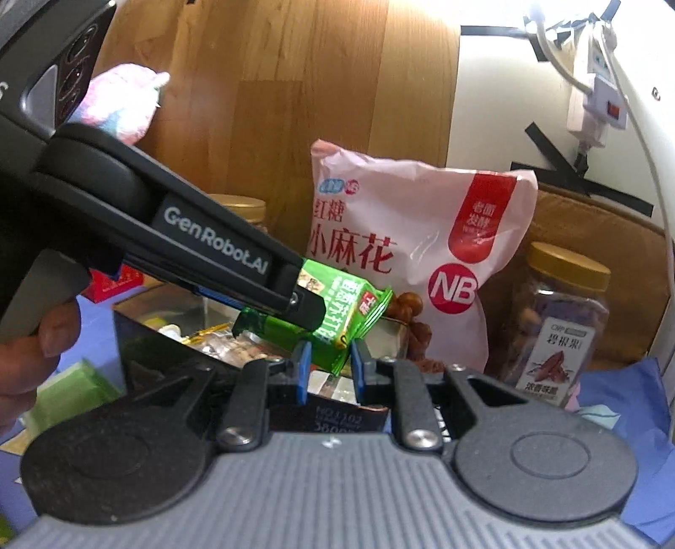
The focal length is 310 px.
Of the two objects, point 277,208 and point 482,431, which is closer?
point 482,431

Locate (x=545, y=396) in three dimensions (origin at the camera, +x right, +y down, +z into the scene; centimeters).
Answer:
(20.7, 12.1, 22.9)

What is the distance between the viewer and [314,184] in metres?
0.338

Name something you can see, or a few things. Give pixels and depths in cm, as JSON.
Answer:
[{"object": "open dark tin box", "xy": [155, 350], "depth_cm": 17.8}, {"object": "pink snack bag", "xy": [417, 253], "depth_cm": 26.5}, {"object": "green wafer pack", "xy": [71, 388], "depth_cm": 16.4}, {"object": "green cracker packet", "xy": [341, 310], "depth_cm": 16.7}]

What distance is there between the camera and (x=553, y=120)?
0.261 m

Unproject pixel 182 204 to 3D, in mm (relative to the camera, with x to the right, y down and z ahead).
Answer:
(-33, -15, 65)

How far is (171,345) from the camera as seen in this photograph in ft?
0.565

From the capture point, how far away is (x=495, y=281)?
10.56 inches

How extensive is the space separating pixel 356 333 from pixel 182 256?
11.1cm

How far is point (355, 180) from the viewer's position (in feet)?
0.941

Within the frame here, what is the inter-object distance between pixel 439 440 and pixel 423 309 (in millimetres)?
211

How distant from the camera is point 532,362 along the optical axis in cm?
22.9

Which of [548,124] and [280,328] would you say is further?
[548,124]

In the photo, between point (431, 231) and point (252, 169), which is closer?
point (431, 231)

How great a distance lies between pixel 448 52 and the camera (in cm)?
27.6

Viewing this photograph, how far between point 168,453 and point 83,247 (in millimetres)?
71

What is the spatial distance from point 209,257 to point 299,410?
11.0 cm

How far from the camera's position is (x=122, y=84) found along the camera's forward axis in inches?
11.45
